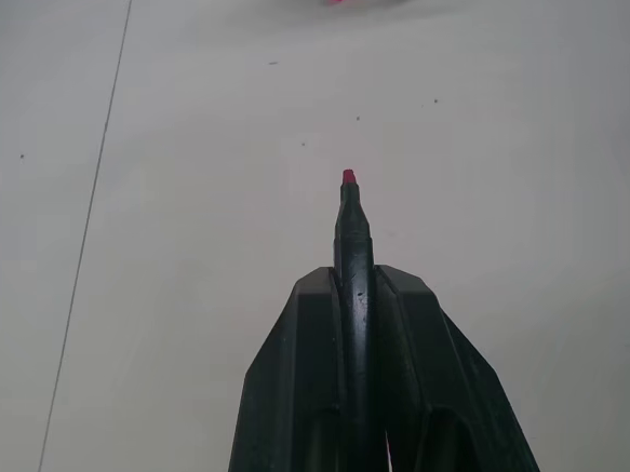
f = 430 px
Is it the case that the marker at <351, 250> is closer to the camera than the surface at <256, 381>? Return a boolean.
False
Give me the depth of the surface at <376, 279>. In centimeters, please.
Its depth is about 9 centimeters.
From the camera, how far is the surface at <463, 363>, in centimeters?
6 centimeters, roughly.
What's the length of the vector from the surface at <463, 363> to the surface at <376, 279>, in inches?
About 1 inch.
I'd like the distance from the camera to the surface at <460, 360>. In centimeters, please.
6 centimeters from the camera.
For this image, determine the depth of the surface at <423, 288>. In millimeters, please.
The camera is 76 millimeters from the surface at <423, 288>.
